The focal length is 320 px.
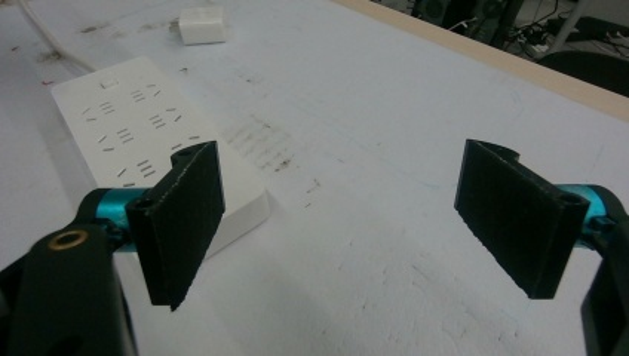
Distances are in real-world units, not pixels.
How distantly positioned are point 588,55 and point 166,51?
3.278ft

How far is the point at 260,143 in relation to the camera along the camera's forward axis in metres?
0.28

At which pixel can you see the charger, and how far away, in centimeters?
[202, 25], 36.8 centimeters

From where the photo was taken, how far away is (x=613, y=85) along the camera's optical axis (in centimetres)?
75.1

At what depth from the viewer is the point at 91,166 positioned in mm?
221

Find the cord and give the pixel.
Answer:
(45,34)

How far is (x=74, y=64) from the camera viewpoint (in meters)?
0.36

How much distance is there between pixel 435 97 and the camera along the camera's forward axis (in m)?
0.32

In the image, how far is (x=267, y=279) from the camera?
0.20 meters

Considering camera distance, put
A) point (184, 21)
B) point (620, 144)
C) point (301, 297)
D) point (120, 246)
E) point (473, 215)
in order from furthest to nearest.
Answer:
point (184, 21)
point (620, 144)
point (301, 297)
point (473, 215)
point (120, 246)

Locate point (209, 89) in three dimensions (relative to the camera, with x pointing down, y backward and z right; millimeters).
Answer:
(-89, -327, -106)

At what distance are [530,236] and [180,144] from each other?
0.22 metres

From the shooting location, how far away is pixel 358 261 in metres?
0.21

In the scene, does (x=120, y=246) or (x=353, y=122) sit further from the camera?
(x=353, y=122)

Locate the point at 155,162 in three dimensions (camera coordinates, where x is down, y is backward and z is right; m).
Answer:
(-0.011, -0.223, -0.110)

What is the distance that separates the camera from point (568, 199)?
2.83 inches

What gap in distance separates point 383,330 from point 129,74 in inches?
11.58

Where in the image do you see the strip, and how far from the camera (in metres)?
(140,134), 0.241 metres

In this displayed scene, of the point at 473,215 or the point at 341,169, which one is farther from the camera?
the point at 341,169

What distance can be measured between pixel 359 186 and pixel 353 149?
0.131ft
